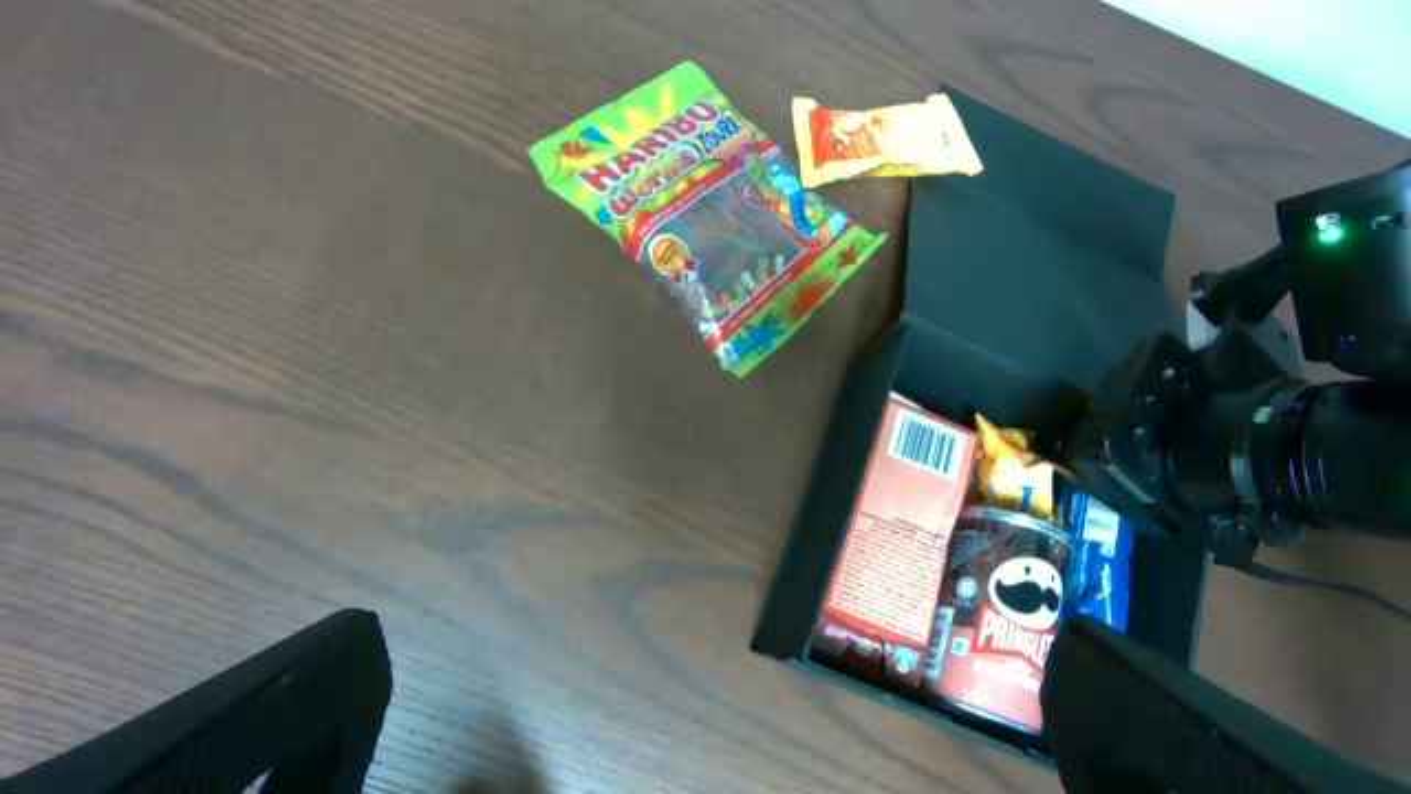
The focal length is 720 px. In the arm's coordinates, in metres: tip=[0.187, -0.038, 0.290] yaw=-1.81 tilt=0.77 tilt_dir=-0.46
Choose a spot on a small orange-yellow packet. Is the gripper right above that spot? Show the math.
Small orange-yellow packet: at (905, 140)
Where the gripper would land: (590, 621)
Error right in the picture ≈ 0.186 m
Error up in the picture ≈ 0.305 m
Picture right, in the arm's axes = (cos(yaw), sin(yaw)) = (cos(-1.81), sin(-1.81)) = (-0.237, -0.972)
Picture up, in the arm's axes = (-sin(yaw), cos(yaw)) = (0.972, -0.237)
Move = error right × picture right + error up × picture up = 0.186 × (-0.237, -0.972) + 0.305 × (0.972, -0.237) = (0.252, -0.253) m
Target = tip + move = (0.187, -0.038) + (0.252, -0.253) = (0.439, -0.291) m
Distance to move = √(0.252² + (-0.253)²) = 0.357 m
Lined up (within 0.02 m)? 0.357 ≥ 0.02, so no
